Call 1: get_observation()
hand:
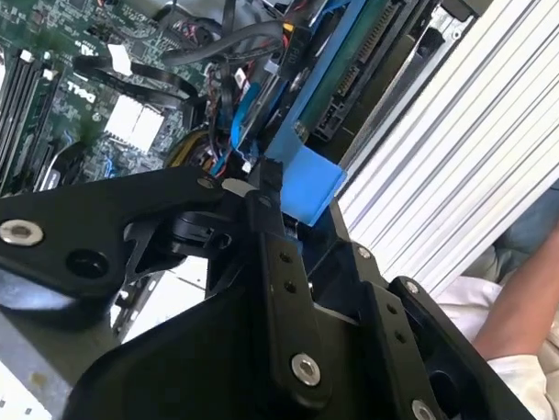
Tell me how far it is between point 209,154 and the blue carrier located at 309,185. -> 0.208 m
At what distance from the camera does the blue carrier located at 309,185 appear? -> 0.136 m
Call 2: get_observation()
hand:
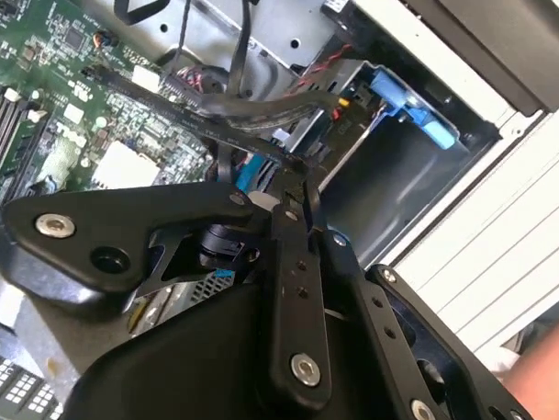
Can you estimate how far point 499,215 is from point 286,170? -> 0.303 m
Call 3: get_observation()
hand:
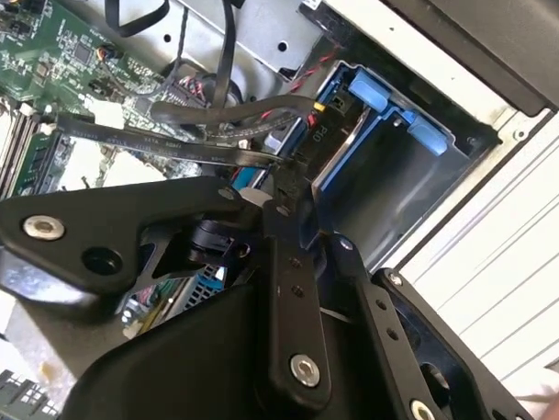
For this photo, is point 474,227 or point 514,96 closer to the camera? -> point 514,96
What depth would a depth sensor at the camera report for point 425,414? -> 0.065 m
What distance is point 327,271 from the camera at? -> 0.109 m
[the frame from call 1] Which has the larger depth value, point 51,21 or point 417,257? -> point 417,257
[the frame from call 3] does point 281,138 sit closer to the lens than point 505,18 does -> no
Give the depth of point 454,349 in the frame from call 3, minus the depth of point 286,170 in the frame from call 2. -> -0.056 m
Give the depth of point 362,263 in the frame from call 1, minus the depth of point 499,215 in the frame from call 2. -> -0.248 m
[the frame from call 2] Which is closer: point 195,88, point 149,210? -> point 149,210
